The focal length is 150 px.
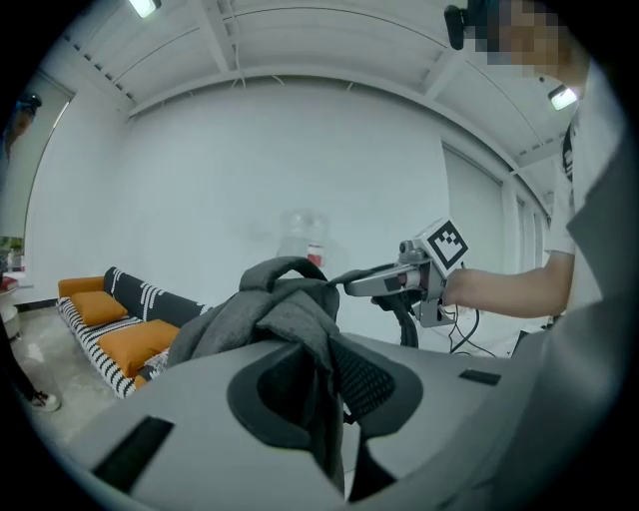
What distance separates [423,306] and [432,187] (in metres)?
1.27

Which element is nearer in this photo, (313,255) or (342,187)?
(313,255)

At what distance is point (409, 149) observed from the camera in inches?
38.27

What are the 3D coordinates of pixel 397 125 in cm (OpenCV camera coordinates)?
(71.0, -112.7, 97.1)

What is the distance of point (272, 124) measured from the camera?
0.94 meters

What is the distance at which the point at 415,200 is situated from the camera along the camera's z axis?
0.97 metres

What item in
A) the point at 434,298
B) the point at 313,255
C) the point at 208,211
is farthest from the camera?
the point at 208,211

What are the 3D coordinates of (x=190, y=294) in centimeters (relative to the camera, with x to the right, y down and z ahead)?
(-93.3, 30.4, 89.6)

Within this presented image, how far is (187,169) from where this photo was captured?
0.91 metres

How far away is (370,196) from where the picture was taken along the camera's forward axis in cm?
95.2

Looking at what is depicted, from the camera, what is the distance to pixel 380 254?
94.8 centimetres

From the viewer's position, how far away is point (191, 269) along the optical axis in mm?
901

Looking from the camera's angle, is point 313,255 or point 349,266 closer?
point 313,255

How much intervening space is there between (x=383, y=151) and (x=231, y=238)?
1284 millimetres

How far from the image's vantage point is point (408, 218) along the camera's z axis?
961mm

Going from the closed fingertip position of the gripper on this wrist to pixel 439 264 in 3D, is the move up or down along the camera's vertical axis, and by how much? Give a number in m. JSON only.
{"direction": "up", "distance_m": 0.039}

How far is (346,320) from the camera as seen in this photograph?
0.92m

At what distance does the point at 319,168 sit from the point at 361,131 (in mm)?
509

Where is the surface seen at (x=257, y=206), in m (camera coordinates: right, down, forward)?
(-0.392, -0.317, 0.928)

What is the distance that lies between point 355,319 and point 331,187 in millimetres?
897

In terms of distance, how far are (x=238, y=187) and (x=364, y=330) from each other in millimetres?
1321

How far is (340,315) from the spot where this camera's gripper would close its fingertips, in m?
0.90

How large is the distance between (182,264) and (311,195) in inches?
42.27

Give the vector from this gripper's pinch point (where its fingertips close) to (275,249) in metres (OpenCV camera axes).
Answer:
(-0.270, -0.085, 0.817)

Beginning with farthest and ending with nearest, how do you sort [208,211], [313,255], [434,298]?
[208,211]
[313,255]
[434,298]

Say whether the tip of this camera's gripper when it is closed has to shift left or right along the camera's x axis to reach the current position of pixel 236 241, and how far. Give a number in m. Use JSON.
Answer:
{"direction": "left", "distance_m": 0.538}
